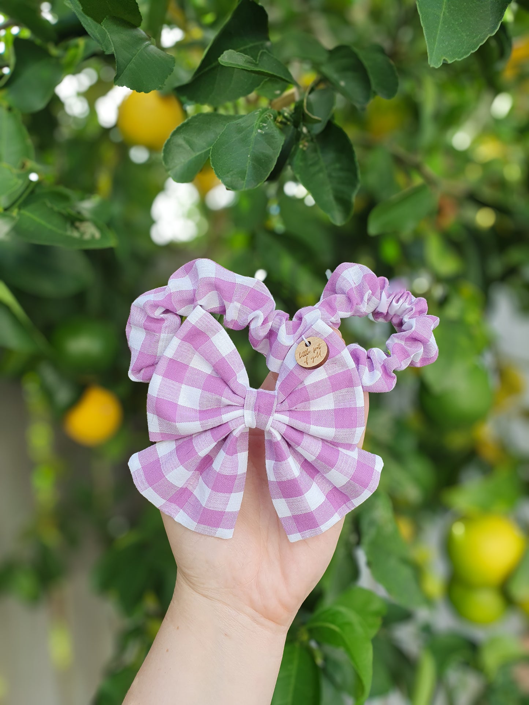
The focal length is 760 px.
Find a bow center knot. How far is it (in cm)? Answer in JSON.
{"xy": [259, 408], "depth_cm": 37.0}
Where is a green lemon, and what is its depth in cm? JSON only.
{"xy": [459, 398], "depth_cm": 64.2}
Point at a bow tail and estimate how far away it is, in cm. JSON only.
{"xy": [316, 479], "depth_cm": 37.8}
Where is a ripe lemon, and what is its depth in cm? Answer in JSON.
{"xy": [149, 118], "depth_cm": 60.1}
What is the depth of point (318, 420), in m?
0.368
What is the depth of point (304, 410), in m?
0.369
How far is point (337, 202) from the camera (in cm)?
41.7
